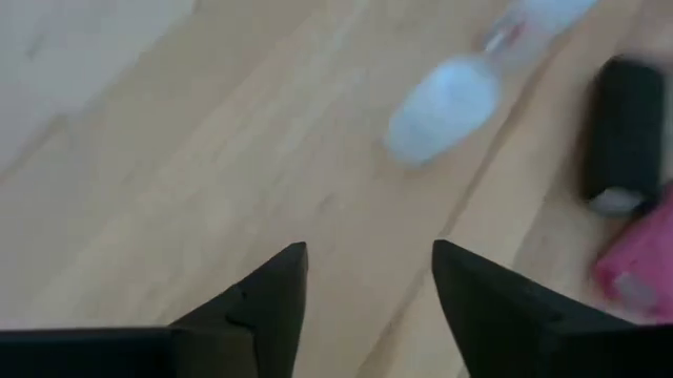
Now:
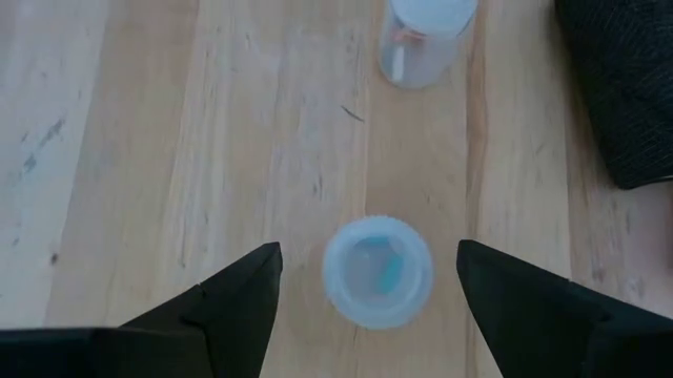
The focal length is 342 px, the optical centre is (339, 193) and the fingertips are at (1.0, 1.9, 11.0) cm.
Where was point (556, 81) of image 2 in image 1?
[575, 125]
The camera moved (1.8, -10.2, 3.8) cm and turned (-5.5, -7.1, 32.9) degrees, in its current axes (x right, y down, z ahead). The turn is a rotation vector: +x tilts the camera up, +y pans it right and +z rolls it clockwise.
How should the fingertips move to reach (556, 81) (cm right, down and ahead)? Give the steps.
Match in image 1: (575, 125)
Lens distortion: small
With the camera's turn undone = (575, 125) rotated by (5.5, 7.1, -32.9) degrees = (555, -64)
Shift in y = -64 - 81 = -145 px
Pixels from centre = -64 - 193 = -257 px
Depth = (focal length * move down - pixels from centre * move ahead) / shift = (342 * (-10.2) - (-257) * 3.8) / (-145) = (-3488.4 - (-976.6)) / (-145) = -2511.8 / (-145) = 17.3 cm
Right of the camera ~ 11.2 cm
Down from the camera ~ -5.8 cm
From the fingertips = (right, down, depth) - fingertips = (11.2, -5.8, 17.3) - (1.0, 1.9, 11.0) = (10.2, -7.7, 6.3) cm
Would closing now pinch that exact spot? no
